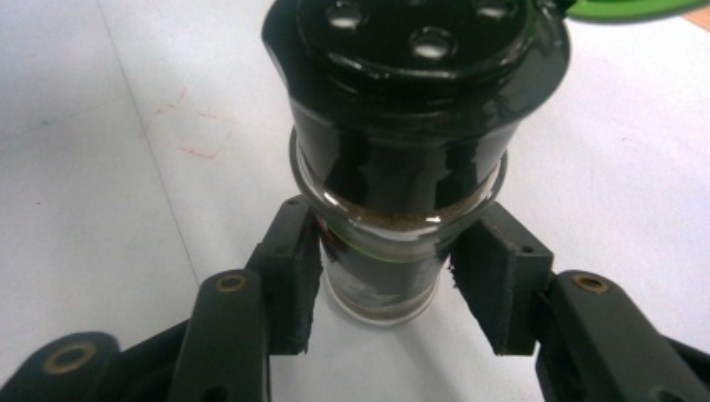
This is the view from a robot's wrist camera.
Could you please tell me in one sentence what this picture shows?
A black two-fingered gripper is positioned around a glass shaker with a black perforated top, which stands on a white surface.

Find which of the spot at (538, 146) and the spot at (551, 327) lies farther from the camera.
the spot at (538, 146)

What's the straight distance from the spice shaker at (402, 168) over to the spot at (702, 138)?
around 20 cm

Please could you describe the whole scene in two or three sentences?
A clear glass container with a shiny black top stands on a white surface, with a black gripper finger on either side of it. The top has several holes in it, and part of a green object is visible at the upper right. The white surface has a thin dark line and a few faint red marks on the left.

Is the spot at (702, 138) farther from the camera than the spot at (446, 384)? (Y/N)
Y

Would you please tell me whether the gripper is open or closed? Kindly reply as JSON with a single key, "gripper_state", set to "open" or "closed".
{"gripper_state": "open"}

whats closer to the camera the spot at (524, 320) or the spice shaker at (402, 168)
the spice shaker at (402, 168)

